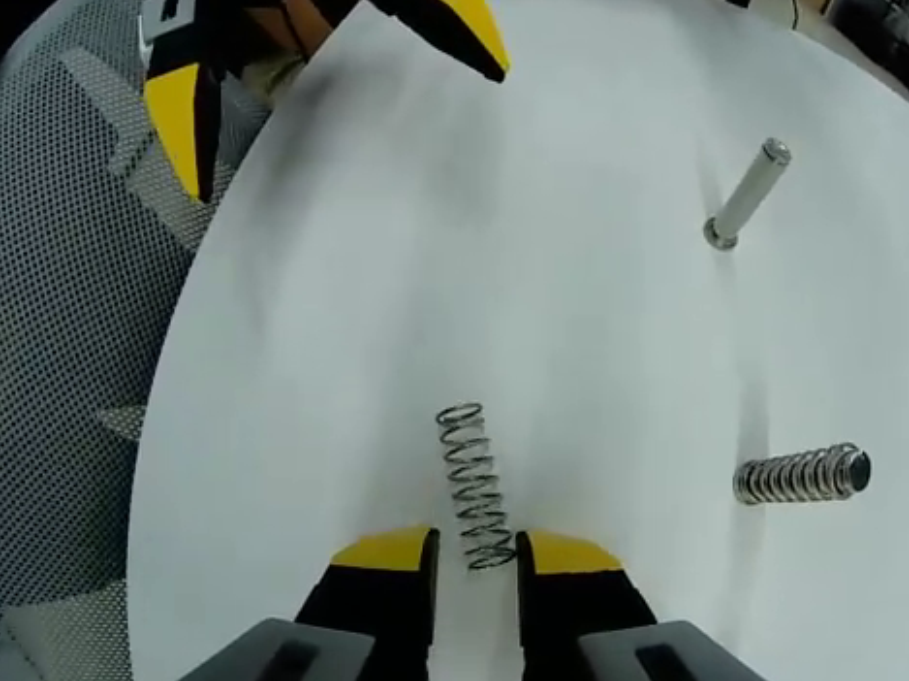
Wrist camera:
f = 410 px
Side to side, the width of the spring near (477,486) is about 1.5 centimetres.
The distance from the camera to the spring near (477,486) is 13.0 centimetres.
